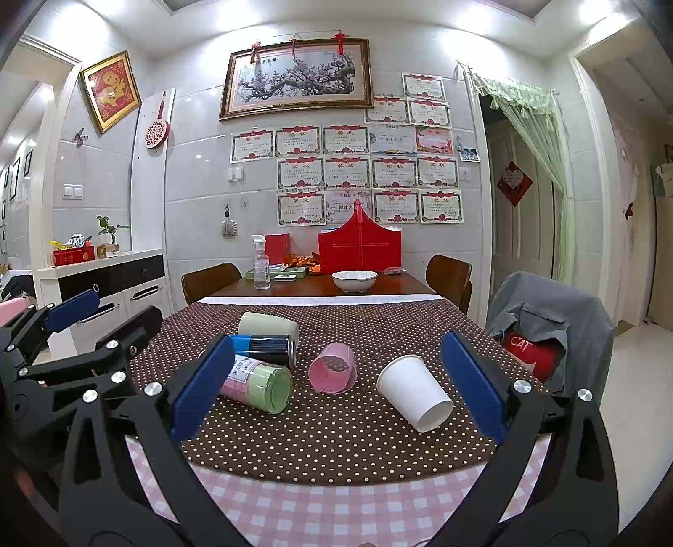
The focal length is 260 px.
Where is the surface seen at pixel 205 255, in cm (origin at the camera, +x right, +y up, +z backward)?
(-84.0, 3.5, -150.2)

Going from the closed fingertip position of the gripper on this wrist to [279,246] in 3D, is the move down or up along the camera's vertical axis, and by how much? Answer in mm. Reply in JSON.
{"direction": "up", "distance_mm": 113}

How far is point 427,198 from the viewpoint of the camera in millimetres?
1426

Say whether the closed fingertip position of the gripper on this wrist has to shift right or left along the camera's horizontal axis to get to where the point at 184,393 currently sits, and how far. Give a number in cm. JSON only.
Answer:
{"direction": "left", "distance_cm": 5.3}

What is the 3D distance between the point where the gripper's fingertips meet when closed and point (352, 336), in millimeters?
433

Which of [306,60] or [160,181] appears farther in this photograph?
[160,181]

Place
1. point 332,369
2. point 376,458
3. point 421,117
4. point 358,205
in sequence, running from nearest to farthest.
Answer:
point 376,458
point 332,369
point 358,205
point 421,117

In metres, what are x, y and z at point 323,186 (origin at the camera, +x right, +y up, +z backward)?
(-0.081, 0.425, -1.436)

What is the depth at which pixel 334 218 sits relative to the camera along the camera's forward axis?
1.46m

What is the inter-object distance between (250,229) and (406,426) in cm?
141.0

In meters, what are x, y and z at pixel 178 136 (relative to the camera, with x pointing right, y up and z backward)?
(-1.112, 0.867, -1.408)

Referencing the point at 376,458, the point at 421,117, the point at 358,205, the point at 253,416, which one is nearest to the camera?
the point at 376,458

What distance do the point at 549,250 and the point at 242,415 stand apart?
227.3 centimetres

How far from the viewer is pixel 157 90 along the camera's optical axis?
53.32 inches

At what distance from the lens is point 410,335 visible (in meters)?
0.53

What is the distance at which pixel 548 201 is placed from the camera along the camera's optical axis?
61.06 inches

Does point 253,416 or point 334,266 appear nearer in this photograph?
point 253,416

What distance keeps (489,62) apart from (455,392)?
85.51 inches

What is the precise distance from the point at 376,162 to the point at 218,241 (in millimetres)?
1060

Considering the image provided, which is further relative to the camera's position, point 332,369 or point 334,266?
point 334,266

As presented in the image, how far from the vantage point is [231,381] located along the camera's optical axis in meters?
0.29

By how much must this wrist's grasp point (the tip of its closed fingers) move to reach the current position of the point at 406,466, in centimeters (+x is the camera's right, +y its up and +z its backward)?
(6.9, -17.3, -6.8)

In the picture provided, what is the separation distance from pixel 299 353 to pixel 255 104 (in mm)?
1532

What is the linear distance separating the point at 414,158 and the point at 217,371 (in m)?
1.54

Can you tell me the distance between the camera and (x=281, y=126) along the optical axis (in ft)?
4.58

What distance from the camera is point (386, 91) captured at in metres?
1.35

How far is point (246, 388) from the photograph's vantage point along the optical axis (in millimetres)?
286
